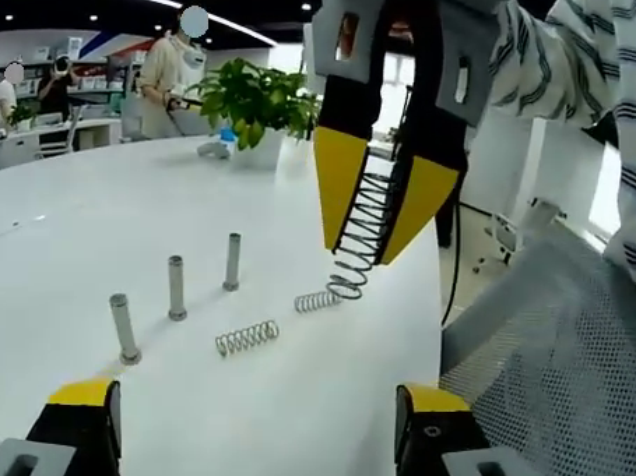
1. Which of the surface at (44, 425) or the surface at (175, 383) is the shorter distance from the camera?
The surface at (44, 425) is nearer the lens.
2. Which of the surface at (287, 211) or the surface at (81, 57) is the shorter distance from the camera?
The surface at (287, 211) is nearer the lens.
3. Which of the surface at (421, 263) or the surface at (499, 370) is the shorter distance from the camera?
The surface at (499, 370) is nearer the lens.
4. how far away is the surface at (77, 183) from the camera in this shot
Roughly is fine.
Depth: 49 centimetres.
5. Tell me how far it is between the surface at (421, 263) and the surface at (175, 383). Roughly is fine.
About 40 centimetres.
